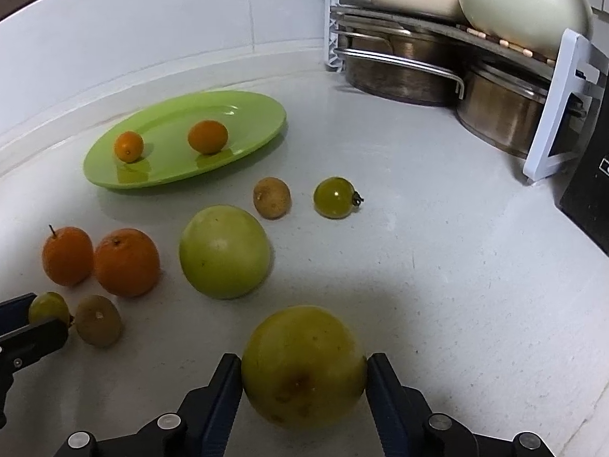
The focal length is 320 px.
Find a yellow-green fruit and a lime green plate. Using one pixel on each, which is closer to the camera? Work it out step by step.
Yellow-green fruit: at (303, 363), depth ≈ 9.7 cm
Lime green plate: at (254, 117), depth ≈ 30.7 cm
Depths: 9.7 < 30.7
Closer: yellow-green fruit
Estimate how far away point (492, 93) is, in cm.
27.0
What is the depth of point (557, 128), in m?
0.198
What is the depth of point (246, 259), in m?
0.154
